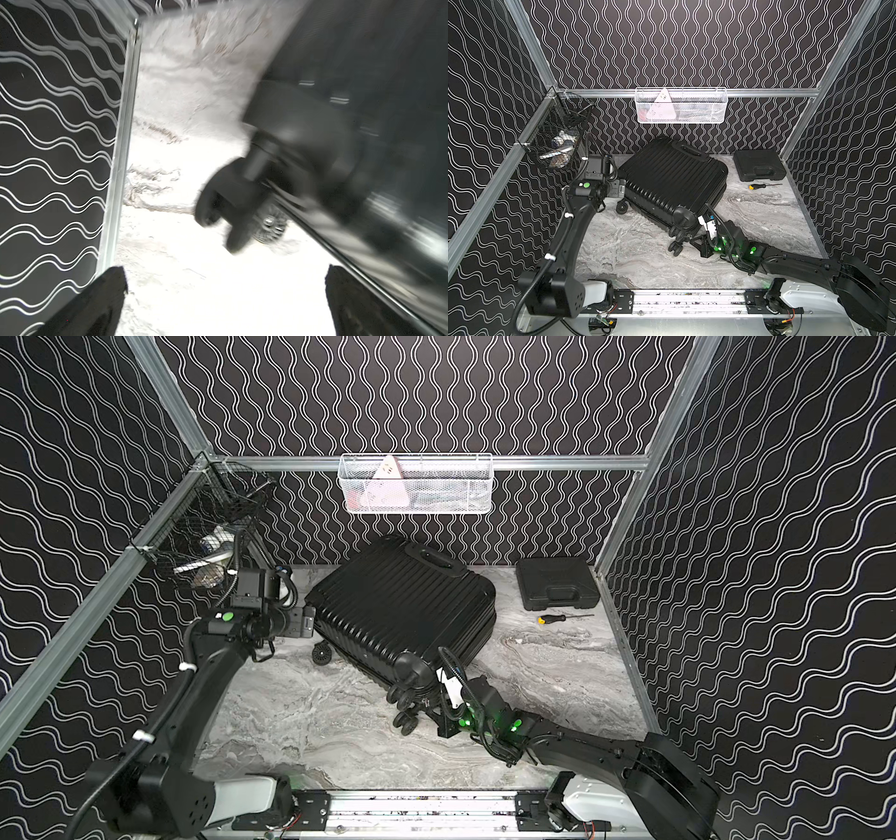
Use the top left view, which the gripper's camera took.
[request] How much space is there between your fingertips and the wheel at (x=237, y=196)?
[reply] 1.9 in
